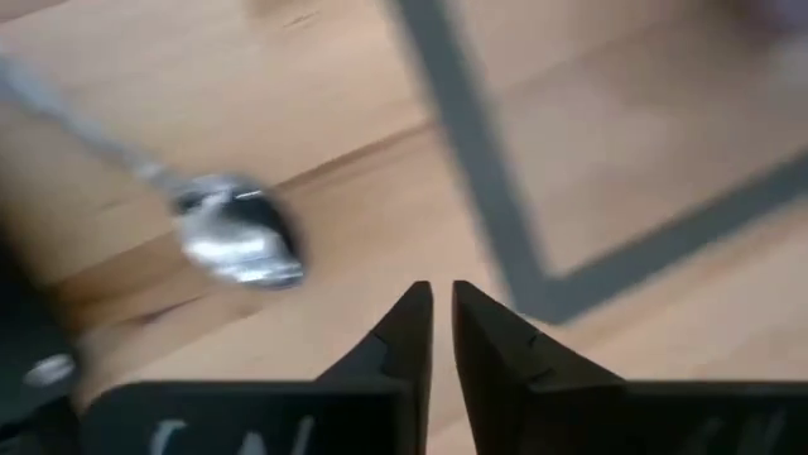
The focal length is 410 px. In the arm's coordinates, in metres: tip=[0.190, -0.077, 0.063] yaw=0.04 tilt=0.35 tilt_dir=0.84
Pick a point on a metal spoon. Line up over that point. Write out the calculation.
Metal spoon: at (240, 242)
Spot straight below the gripper: (386, 255)
Error right in the picture ≈ -0.063 m
Error up in the picture ≈ 0.008 m
Picture right, in the arm's axes = (cos(yaw), sin(yaw)) = (cos(0.04), sin(0.04)) = (0.999, 0.040)
Picture up, in the arm's axes = (-sin(yaw), cos(yaw)) = (-0.040, 0.999)
Move = error right * picture right + error up * picture up = -0.063 * (0.999, 0.040) + 0.008 * (-0.040, 0.999) = (-0.063, 0.005) m
Target = tip + move = (0.190, -0.077) + (-0.063, 0.005) = (0.127, -0.072) m
Distance to move = sqrt((-0.063)^2 + 0.005^2) = 0.063 m
Lined up already (within 0.02 m)? 0.063 >= 0.02, so no
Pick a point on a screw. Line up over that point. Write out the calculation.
Screw: at (54, 367)
Spot straight below the gripper: (386, 255)
Error right in the picture ≈ -0.132 m
Error up in the picture ≈ -0.038 m
Picture right, in the arm's axes = (cos(yaw), sin(yaw)) = (cos(0.04), sin(0.04)) = (0.999, 0.040)
Picture up, in the arm's axes = (-sin(yaw), cos(yaw)) = (-0.040, 0.999)
Move = error right * picture right + error up * picture up = -0.132 * (0.999, 0.040) + (-0.038) * (-0.040, 0.999) = (-0.130, -0.043) m
Target = tip + move = (0.190, -0.077) + (-0.130, -0.043) = (0.060, -0.120) m
Distance to move = sqrt((-0.130)^2 + (-0.043)^2) = 0.137 m
Lined up already (within 0.02 m)? 0.137 >= 0.02, so no
